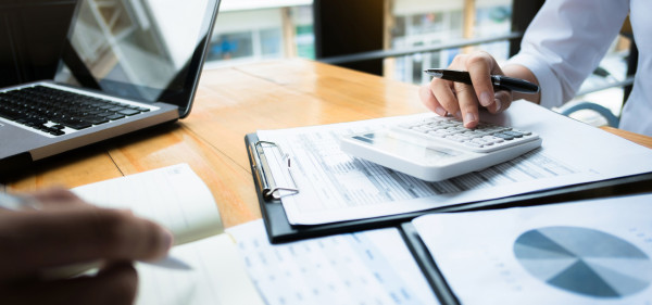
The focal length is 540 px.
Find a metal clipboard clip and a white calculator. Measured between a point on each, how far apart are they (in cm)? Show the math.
Metal clipboard clip: pixel (267, 174), depth ≈ 52.9 cm
White calculator: pixel (440, 147), depth ≈ 54.9 cm
Gap across the image ≈ 17.7 cm
Depth gap = 54.9 − 52.9 = 2.0 cm
Straight-line distance = √(gap across the image² + depth gap²) = √(17.7² + 2.0²) = 17.8 cm
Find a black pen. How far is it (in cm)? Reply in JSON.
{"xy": [494, 80], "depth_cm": 68.2}
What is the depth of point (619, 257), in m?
0.391
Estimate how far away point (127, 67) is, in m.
0.862
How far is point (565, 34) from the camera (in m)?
0.947
